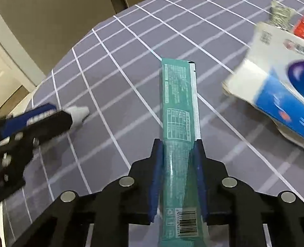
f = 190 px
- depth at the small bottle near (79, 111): 16.3 cm.
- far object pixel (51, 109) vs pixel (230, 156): Pixel (51, 109).
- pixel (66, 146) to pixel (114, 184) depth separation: 7.8 cm.
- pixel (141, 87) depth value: 17.0 cm.
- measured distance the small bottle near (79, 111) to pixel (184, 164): 10.0 cm.
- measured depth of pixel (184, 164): 12.4 cm.
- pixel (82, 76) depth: 20.1 cm.
